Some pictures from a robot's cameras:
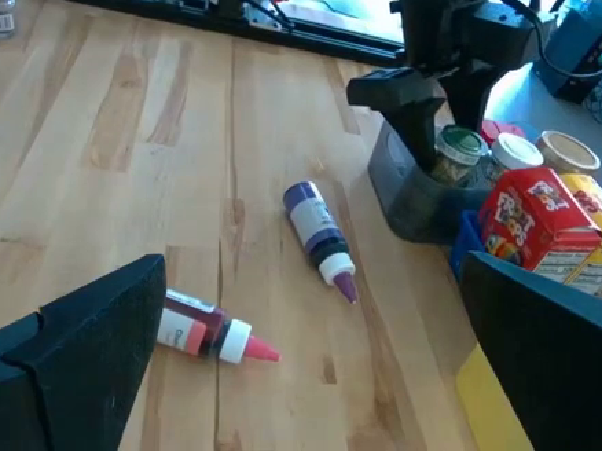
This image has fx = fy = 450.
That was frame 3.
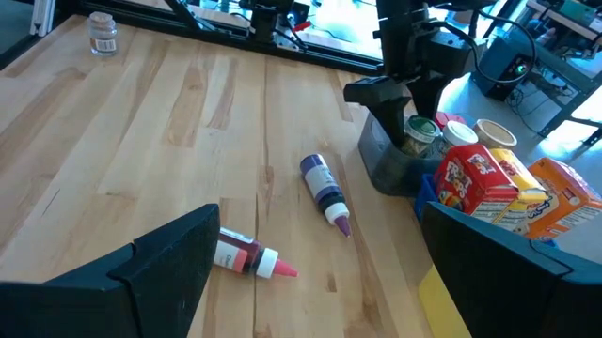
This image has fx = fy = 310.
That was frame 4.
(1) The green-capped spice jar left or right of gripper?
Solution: right
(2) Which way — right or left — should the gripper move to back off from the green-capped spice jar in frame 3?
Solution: left
